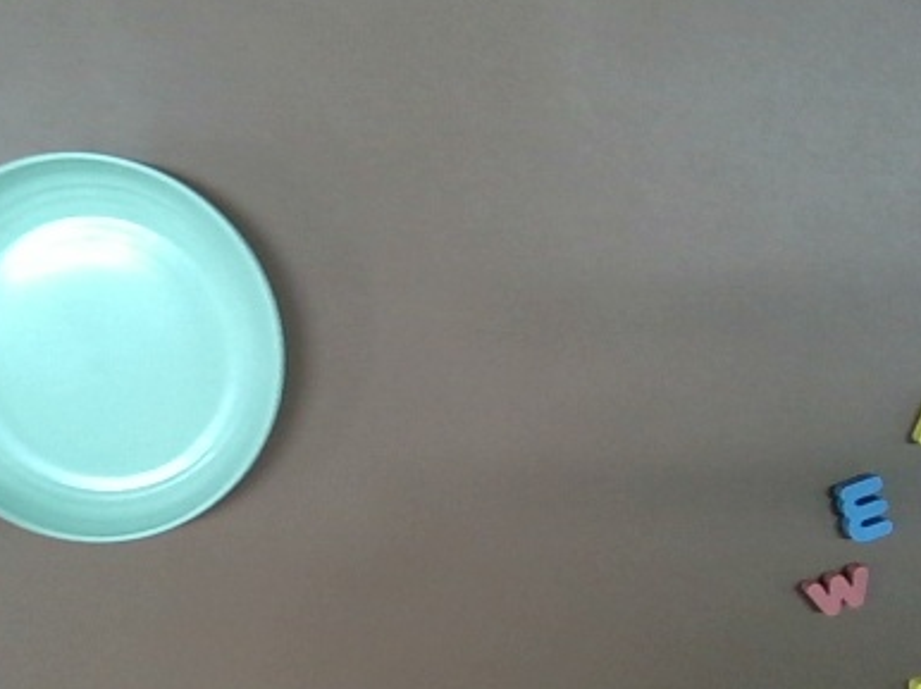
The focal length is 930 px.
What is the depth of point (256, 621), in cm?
53.8
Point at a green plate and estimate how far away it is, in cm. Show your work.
Location: (87, 346)
Edges: (1, 517), (170, 178)
Span in the image = sqrt((170 - 1)^2 + (517 - 178)^2) = 379 px
Physical span ≈ 19.9 cm
Distance from the camera = focal length * physical span / span in the image = 930 * 19.9 / 379 = 48.8 cm
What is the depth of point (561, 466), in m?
0.516
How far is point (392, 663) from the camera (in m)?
0.546
